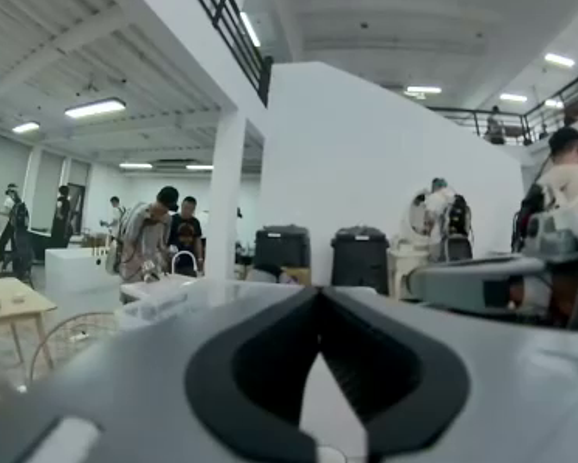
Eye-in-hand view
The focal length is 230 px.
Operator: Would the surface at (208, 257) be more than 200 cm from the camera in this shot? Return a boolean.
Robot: True
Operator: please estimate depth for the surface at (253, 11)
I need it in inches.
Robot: Maybe 164 in.
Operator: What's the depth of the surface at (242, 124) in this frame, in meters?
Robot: Estimated at 2.52 m.
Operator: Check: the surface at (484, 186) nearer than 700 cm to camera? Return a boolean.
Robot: True
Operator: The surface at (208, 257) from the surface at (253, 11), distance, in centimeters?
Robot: Close to 588 cm.
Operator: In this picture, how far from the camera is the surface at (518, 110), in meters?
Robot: Estimated at 6.24 m.
